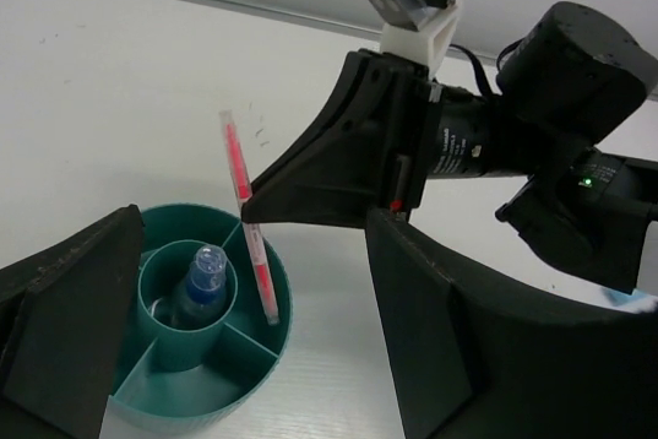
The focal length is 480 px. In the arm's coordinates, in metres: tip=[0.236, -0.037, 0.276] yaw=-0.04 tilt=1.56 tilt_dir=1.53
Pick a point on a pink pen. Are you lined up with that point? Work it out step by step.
Pink pen: at (238, 169)
Where the gripper would land, going straight down: (181, 405)
Offset right in the picture ≈ 0.008 m
Offset up in the picture ≈ 0.092 m
Picture right, in the arm's axes = (cos(yaw), sin(yaw)) = (cos(-0.04), sin(-0.04)) = (0.999, -0.040)
Picture up, in the arm's axes = (-sin(yaw), cos(yaw)) = (0.040, 0.999)
Move = offset right × picture right + offset up × picture up = 0.008 × (0.999, -0.040) + 0.092 × (0.040, 0.999) = (0.012, 0.092) m
New position = tip + move = (0.236, -0.037) + (0.012, 0.092) = (0.248, 0.055) m
Length of the move = √(0.012² + 0.092²) = 0.093 m
Lined up (within 0.02 m)? 0.093 ≥ 0.02, so no
